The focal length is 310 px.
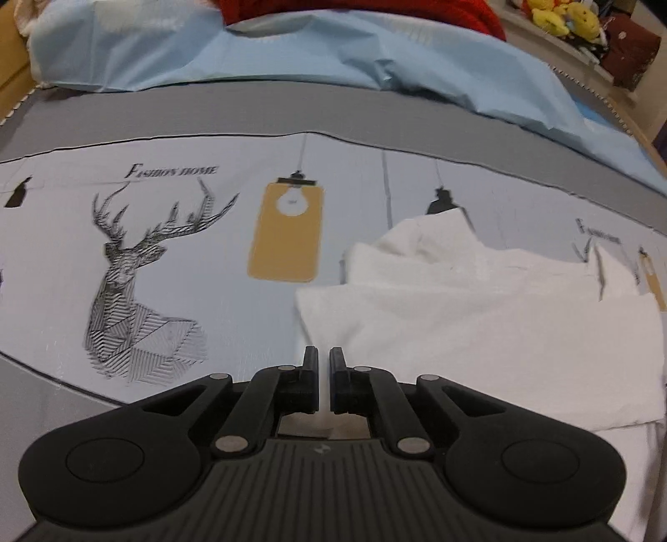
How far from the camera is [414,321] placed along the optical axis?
0.803 feet

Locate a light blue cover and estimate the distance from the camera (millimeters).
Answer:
(333, 54), 432 millimeters

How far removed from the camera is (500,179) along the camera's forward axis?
359mm

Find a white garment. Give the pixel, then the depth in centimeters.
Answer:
[479, 317], 26.2 centimeters

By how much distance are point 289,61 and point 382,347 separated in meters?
0.479

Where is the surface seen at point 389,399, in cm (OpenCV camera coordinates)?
(1.9, 3.5, 8.5)

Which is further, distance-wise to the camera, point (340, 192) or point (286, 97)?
point (286, 97)

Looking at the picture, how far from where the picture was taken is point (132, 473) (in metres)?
0.044

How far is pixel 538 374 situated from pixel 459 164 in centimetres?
27.4

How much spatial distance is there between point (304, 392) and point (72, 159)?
0.493 m

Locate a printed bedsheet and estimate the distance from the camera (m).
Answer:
(208, 292), 0.253 m

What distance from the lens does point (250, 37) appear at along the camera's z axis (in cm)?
43.8

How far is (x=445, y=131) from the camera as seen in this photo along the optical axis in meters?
0.399

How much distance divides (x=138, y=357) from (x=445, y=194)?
14.01 inches

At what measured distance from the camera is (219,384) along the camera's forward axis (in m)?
0.090

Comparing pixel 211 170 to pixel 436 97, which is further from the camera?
pixel 436 97

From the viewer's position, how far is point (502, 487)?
43mm

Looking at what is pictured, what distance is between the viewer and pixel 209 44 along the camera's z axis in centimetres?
42.9

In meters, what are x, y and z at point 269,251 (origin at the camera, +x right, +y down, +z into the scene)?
(-0.051, -0.025, 0.277)

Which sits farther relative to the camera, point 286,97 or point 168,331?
point 286,97
